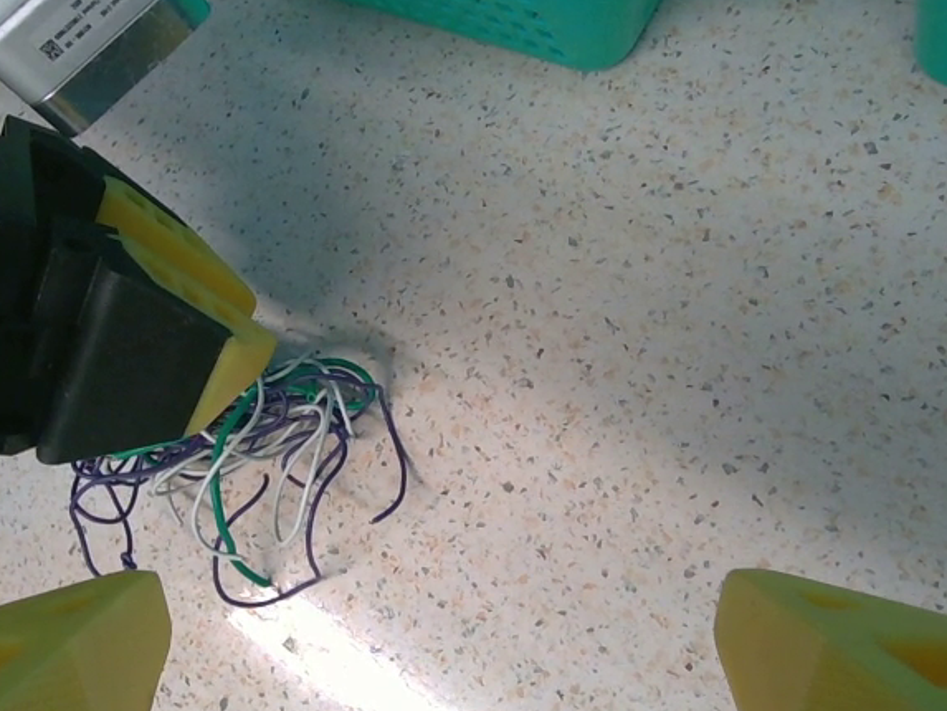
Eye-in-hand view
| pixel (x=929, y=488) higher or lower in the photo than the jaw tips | higher |
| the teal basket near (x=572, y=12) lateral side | right |
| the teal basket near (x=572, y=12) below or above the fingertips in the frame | above |
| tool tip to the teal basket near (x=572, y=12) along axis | 0.16 m |
